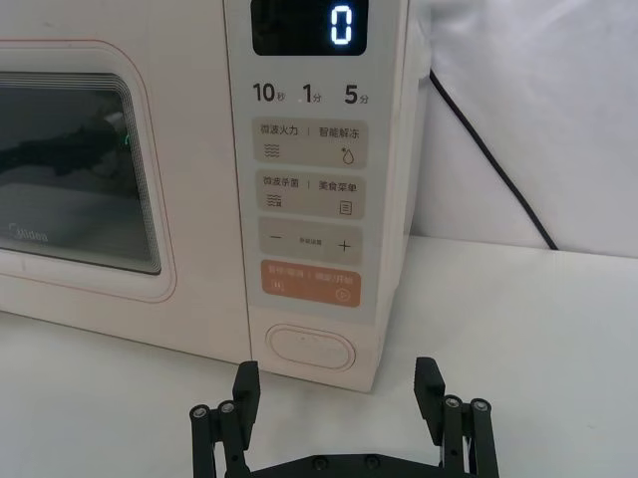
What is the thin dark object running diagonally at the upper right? A black cable
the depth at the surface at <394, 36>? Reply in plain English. The surface at <394, 36> lies at roughly 16.4 centimetres from the camera.
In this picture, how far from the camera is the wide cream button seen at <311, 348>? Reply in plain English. The z-distance from the camera to the wide cream button seen at <311, 348> is 24.7 centimetres.
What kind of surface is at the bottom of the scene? A plain white, flat surface
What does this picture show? A gripper's two black jaws are in front of a pale microwave with a control panel and a lit digital display, with a black cable behind it.
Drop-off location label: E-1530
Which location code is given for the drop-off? The drop-off location code is E-1530.
